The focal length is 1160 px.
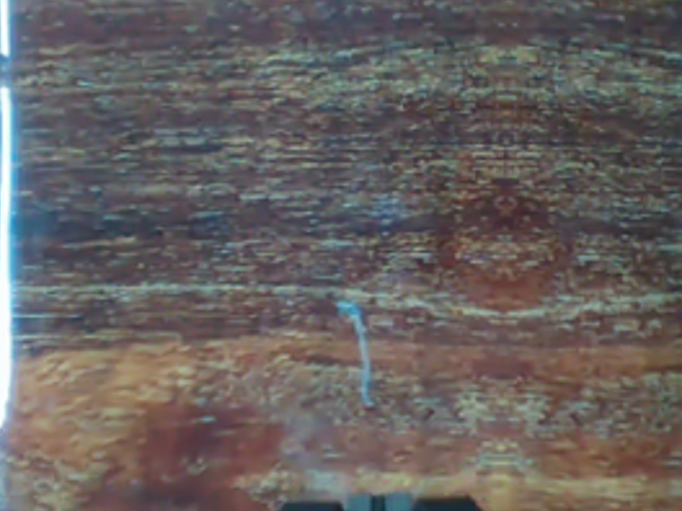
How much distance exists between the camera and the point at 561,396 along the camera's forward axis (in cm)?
40.9

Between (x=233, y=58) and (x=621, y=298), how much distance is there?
158 millimetres

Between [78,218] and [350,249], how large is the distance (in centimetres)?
9.5

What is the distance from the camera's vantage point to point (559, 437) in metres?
0.411

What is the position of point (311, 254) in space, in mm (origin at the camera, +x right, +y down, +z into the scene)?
(-10, -1, 409)

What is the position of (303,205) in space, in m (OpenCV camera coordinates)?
(-0.013, -0.018, 0.407)

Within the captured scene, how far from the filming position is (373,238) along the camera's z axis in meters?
0.407

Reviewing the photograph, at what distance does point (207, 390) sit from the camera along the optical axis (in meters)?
0.418

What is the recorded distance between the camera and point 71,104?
408 mm

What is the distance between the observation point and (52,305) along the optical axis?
41.7cm

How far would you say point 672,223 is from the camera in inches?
15.70

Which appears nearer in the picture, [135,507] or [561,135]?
[561,135]

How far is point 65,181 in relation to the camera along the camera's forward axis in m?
0.411

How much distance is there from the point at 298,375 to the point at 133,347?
0.193 feet

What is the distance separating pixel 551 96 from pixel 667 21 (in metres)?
0.047

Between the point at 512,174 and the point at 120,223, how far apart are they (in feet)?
0.453

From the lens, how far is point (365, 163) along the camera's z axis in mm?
404

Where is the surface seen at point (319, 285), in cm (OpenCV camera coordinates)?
(-0.8, 1.0, 41.1)

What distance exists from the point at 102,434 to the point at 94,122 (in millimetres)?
110
